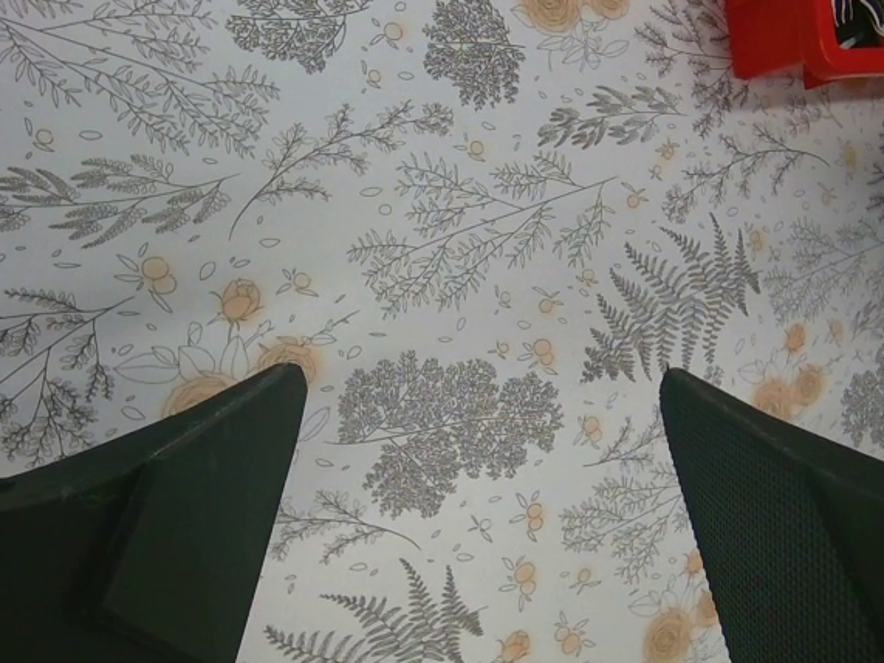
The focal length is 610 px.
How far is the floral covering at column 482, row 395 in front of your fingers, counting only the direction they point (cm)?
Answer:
9.6 centimeters
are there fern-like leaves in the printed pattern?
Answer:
yes, there are fern-like leaves printed on it.
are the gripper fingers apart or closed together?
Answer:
they're apart, with a wide gap between them.
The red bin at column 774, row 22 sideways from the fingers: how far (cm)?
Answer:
17.4 centimeters right
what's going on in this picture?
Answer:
two dark gripper fingers are over a pale surface printed with plants and flowers, with part of a red bin in the top right corner.
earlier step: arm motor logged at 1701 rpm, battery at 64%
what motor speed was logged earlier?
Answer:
1701 rpm
